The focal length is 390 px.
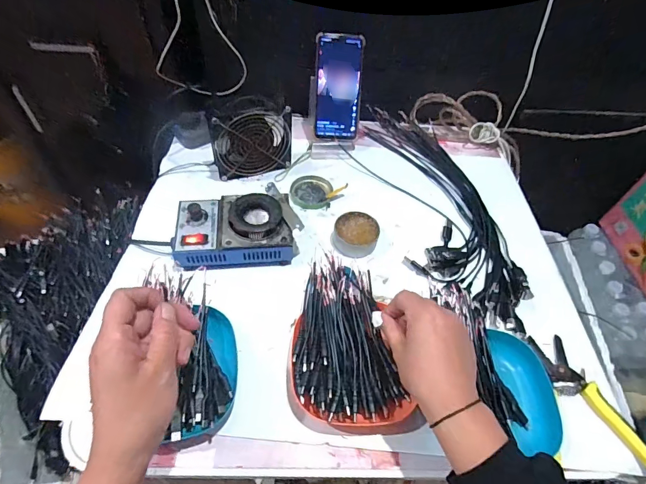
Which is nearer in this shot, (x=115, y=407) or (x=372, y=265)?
(x=115, y=407)

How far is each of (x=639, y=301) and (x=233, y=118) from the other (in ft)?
3.105

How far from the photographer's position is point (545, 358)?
0.460 meters

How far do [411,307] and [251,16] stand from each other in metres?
0.516

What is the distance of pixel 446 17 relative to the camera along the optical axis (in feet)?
2.242

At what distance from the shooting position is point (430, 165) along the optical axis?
0.670 meters

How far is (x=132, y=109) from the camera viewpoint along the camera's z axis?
68.4cm

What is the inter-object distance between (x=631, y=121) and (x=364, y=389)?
28.51 inches

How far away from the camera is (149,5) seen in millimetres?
570

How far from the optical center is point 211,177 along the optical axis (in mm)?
616

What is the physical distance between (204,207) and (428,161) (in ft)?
1.270

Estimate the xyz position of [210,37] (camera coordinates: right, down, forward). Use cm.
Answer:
(-17.4, -31.7, 60.2)

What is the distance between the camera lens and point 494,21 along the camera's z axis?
0.668 metres

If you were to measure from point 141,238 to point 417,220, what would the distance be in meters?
0.401

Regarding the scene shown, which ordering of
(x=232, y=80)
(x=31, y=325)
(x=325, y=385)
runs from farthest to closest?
(x=31, y=325)
(x=232, y=80)
(x=325, y=385)

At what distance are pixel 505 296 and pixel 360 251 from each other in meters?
0.196

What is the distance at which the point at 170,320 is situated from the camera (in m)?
0.311

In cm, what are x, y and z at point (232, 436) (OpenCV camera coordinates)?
(-9.2, 19.8, 39.3)

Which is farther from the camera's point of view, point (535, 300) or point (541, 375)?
point (535, 300)

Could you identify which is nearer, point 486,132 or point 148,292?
point 148,292

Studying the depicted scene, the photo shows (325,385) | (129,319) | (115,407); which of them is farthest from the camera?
(325,385)

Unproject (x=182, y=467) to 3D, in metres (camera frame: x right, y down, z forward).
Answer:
(-0.133, 0.215, 0.370)

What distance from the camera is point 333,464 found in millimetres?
384
